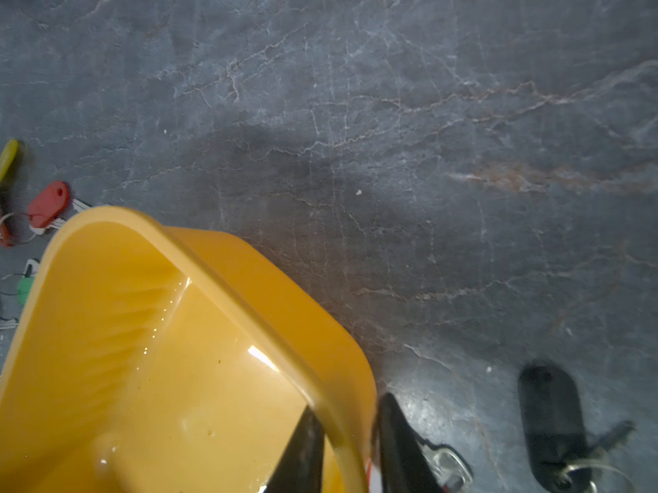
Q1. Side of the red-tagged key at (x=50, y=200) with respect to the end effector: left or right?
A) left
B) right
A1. A) left

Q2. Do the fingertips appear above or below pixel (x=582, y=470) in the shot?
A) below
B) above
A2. B) above

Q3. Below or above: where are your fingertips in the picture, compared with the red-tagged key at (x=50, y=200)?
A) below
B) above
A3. A) below

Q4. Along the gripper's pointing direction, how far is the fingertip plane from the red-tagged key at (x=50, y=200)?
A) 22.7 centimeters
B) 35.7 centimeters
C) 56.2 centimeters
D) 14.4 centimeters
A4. D) 14.4 centimeters

